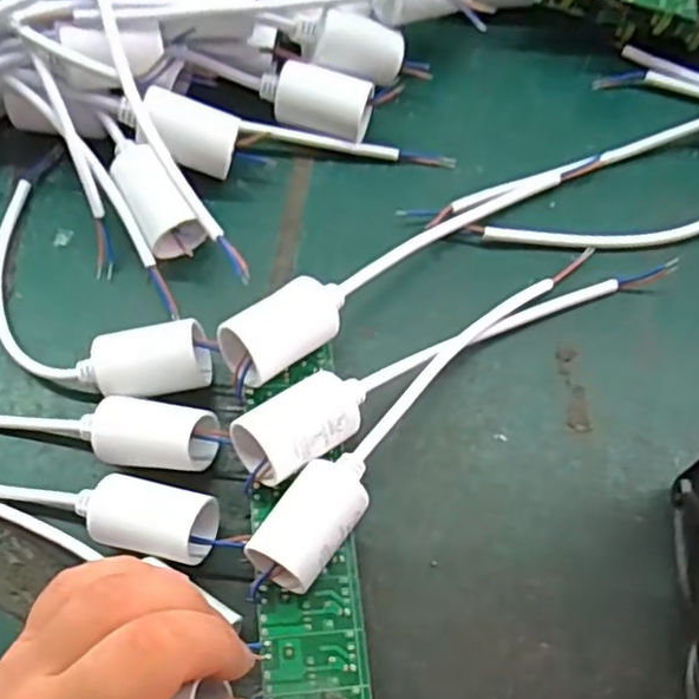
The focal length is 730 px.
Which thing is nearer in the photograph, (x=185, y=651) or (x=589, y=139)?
(x=185, y=651)

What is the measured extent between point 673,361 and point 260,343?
185 mm

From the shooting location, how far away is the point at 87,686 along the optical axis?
0.621 feet

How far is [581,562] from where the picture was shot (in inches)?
11.32

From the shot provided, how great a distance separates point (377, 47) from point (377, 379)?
177mm

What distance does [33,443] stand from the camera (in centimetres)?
30.8

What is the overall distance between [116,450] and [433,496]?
0.13 metres

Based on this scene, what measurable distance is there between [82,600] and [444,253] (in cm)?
22.9

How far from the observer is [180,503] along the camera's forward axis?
267 mm

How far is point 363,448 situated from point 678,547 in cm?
13.4

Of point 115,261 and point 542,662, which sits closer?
point 542,662

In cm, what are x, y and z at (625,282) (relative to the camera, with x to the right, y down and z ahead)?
(12.5, -2.7, 34.8)

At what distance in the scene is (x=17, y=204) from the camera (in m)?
0.37

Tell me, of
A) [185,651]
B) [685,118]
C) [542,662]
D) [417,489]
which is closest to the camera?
[185,651]

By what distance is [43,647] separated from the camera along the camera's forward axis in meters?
0.20

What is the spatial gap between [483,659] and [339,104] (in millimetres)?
260

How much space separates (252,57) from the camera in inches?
15.37

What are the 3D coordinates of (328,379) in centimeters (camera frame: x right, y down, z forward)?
(-0.8, 1.3, 28.6)

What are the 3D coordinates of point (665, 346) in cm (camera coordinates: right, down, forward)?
(14.1, 0.1, 33.8)

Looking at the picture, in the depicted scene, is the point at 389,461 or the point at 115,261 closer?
the point at 389,461

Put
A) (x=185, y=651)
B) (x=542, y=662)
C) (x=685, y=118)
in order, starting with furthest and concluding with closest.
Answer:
1. (x=685, y=118)
2. (x=542, y=662)
3. (x=185, y=651)

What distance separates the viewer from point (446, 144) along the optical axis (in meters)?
0.40

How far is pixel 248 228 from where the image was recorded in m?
0.36
